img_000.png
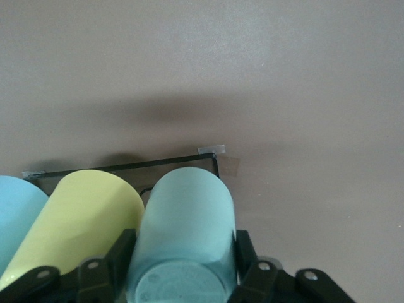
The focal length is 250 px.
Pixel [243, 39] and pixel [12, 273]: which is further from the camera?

pixel [243, 39]

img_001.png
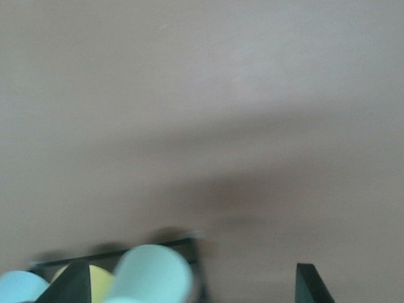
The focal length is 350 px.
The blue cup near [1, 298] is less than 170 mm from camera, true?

no

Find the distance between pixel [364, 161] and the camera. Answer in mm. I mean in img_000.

285 mm

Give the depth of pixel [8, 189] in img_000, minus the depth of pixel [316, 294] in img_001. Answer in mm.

69 mm

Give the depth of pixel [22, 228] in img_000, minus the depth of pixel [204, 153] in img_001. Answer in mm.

-239 mm

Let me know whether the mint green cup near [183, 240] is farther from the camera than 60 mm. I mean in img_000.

yes

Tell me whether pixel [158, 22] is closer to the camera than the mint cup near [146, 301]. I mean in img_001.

no

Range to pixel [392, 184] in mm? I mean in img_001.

391 mm

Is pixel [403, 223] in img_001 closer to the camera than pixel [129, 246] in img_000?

no

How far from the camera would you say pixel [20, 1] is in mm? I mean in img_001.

419 mm

